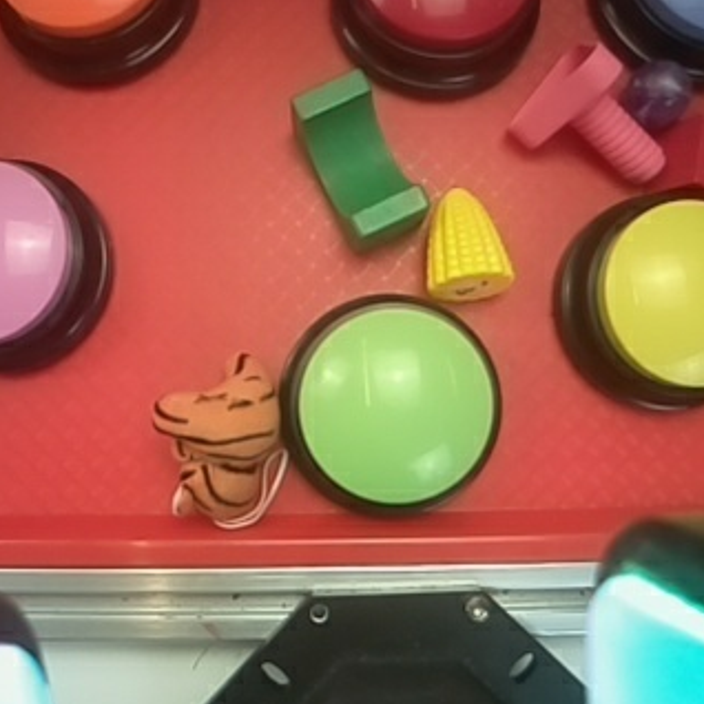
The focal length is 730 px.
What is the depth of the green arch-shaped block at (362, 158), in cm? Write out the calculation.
Actual span ~ 3.0 cm
Endpoints: (320, 181), (387, 146)
Apparent span = sqrt((387 - 320)**2 + (181 - 146)**2) = 76 px
Distance = focal length * actual span / apparent span = 730 * 3.0 / 76 = 28.8 cm
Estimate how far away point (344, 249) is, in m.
0.304
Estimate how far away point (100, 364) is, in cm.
30.5
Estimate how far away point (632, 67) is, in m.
0.302
